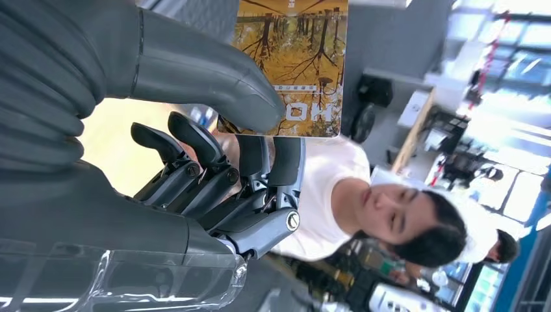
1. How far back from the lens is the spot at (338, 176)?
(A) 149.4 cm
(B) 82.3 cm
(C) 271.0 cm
B
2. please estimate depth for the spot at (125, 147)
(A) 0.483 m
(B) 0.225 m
A
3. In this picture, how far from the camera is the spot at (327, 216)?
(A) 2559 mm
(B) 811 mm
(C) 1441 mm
B
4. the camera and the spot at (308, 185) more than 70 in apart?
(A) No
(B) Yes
A
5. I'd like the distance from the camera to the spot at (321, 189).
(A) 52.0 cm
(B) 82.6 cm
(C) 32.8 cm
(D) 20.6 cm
B
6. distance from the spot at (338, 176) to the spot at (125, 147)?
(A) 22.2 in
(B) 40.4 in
A
